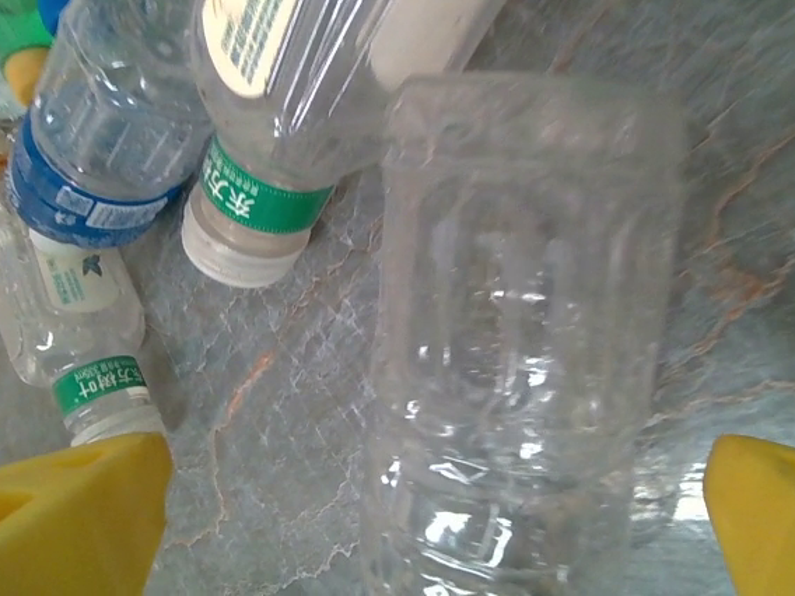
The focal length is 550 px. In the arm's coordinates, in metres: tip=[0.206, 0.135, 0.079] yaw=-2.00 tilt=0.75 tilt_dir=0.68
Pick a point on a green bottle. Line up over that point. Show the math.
Green bottle: pixel (17, 37)
Going straight down, the gripper lands at: (590, 368)
Offset right in the picture ~ -0.289 m
Offset up in the picture ~ 0.117 m
Picture right, in the arm's axes = (cos(yaw), sin(yaw)) = (cos(-2.00), sin(-2.00)) = (-0.416, -0.909)
Picture up, in the arm's axes = (-sin(yaw), cos(yaw)) = (0.909, -0.416)
Move = offset right * picture right + offset up * picture up = -0.289 * (-0.416, -0.909) + 0.117 * (0.909, -0.416) = (0.227, 0.214) m
Target = tip + move = (0.206, 0.135) + (0.227, 0.214) = (0.433, 0.349) m
Distance to move = sqrt(0.227**2 + 0.214**2) = 0.312 m
Lined up before moving (within 0.02 m)? 0.312 >= 0.02, so no
